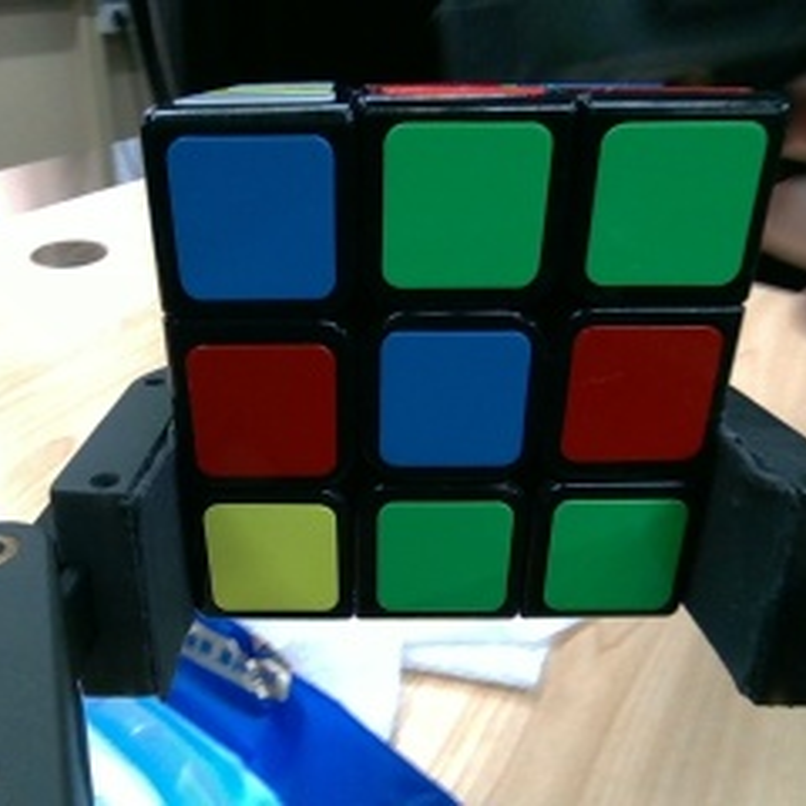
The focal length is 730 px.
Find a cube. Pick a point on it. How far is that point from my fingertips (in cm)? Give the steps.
Where the fingertips would meet: at (414, 444), depth: about 11.2 cm
Cube: at (461, 361), depth: about 7.9 cm
Ahead = object depth - fingertip depth = 7.9 - 11.2 = -3.3 cm
Right of the fingertips: about 0.2 cm
Down from the fingertips: about -1.1 cm
Straight-line distance = sqrt(ahead^2 + right^2 + down^2) = sqrt((-3.3)^2 + 0.2^2 + (-1.1)^2) = 3.5 cm
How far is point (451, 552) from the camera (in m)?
0.088
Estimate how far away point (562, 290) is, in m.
0.076
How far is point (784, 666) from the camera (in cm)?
7.6
